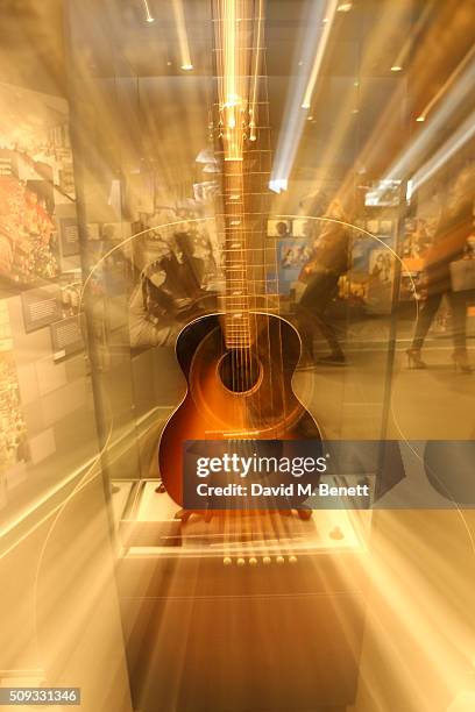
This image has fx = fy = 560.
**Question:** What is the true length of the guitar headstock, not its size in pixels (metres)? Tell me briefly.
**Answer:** At its longest, the guitar headstock measures roughly 0.15 meters.

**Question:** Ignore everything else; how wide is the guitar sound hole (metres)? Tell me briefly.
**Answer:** The guitar sound hole has a width of 0.10 meters.

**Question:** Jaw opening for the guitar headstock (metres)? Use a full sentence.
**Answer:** The real width of the guitar headstock is roughly 0.06 meters.

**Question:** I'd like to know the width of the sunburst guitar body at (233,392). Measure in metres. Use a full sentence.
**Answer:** The sunburst guitar body at (233,392) has a width of 0.44 meters.

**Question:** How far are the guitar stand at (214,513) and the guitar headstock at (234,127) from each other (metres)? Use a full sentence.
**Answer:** As the crow flies, the guitar stand at (214,513) to the guitar headstock at (234,127) is 0.95 meters.

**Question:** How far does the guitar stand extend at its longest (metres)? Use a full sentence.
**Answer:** In real life, the guitar stand is about 0.36 meters long.

